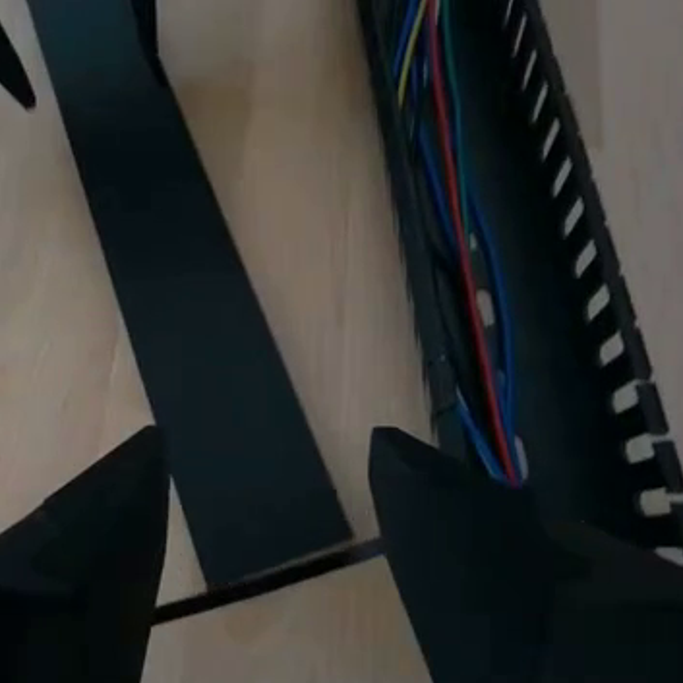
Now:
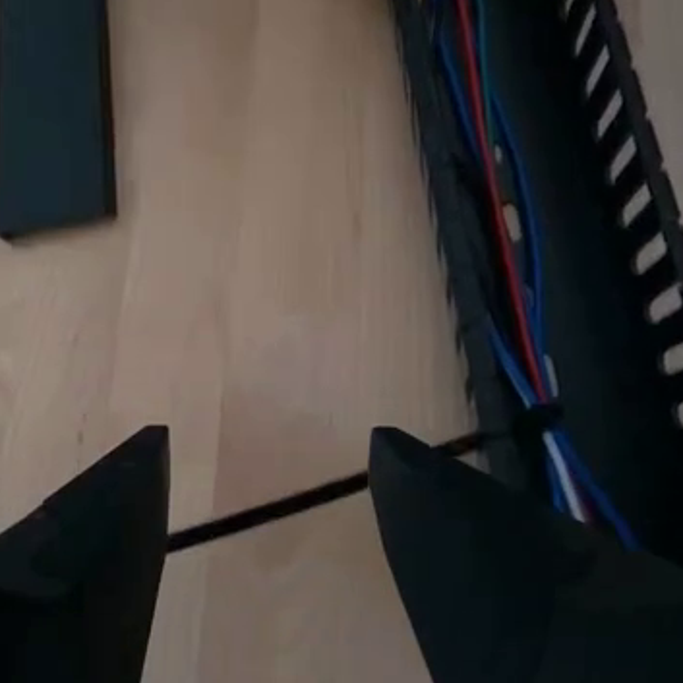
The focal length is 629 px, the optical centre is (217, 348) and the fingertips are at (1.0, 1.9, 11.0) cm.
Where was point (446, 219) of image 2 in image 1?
[423, 306]
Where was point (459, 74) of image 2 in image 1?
[437, 167]
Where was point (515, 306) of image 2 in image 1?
[487, 389]
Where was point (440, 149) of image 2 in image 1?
[418, 238]
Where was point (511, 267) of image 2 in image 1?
[484, 351]
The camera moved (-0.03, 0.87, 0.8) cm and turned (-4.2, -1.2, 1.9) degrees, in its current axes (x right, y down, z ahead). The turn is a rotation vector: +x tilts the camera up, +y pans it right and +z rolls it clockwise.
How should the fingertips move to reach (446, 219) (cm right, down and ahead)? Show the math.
Match in image 1: (423, 306)
Lens distortion: small
With the camera's turn undone = (423, 306) rotated by (4.2, 1.2, -1.9) degrees = (437, 252)
Disparity in y = 252 - 219 = 33 px
Pixels from centre = 252 - 348 = -96 px
Depth = (focal length * move down - pixels from centre * move ahead) / disparity = (629 * 0.87 - (-96) * 0.8) / 33 = (547.23 - (-76.8)) / 33 = 624.03 / 33 = 18.9 cm
Right of the camera = (x - centre x) * depth / focal length = (446 - 217) * 18.9 / 629 = 6.9 cm
Down from the camera = (y - centre y) * depth / focal length = (219 - 348) * 18.9 / 629 = -3.9 cm
From the fingertips = (right, down, depth) - fingertips = (6.9, -3.9, 18.9) - (1.0, 1.9, 11.0) = (5.9, -5.8, 7.9) cm
Is that point where the fingertips would close? no
